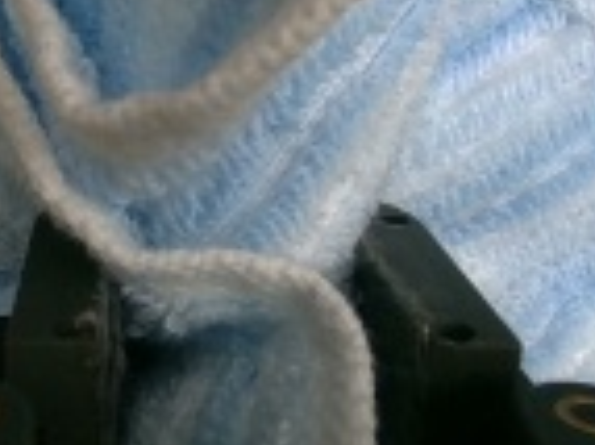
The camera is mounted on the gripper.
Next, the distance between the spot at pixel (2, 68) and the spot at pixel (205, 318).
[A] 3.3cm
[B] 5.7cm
A
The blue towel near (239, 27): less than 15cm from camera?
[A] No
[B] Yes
B
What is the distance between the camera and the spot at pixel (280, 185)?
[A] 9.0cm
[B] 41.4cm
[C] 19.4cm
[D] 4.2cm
A
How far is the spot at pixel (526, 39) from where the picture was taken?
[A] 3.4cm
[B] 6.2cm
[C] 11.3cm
C
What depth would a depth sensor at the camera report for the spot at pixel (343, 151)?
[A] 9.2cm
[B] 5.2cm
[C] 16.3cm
A
